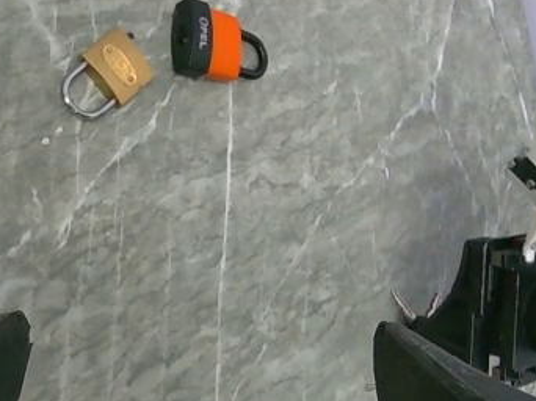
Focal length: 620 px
> If you numbered the orange padlock near x=210, y=36 and the brass padlock near x=116, y=63 from right to left, which would get number 1: the orange padlock near x=210, y=36 or the brass padlock near x=116, y=63? Return JSON.
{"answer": "the orange padlock"}
> Suppose wrapping paper unrolled sideways across the frame reached the orange padlock near x=210, y=36 first and the brass padlock near x=116, y=63 second. Which edge, right or left, did it start at? Return JSON.
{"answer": "right"}
